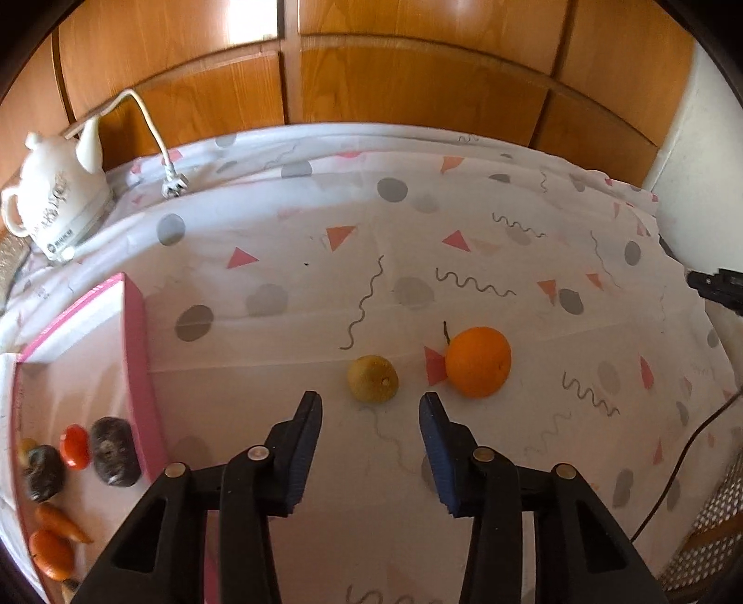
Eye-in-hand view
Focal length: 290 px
Q1. After spinning the image a full circle, would the pink-rimmed tray @ (135, 325) lie right or left of centre?
A1. left

Q2. On which side should I place a label so it sits over the pink-rimmed tray @ (135, 325), left or right?
A2. left

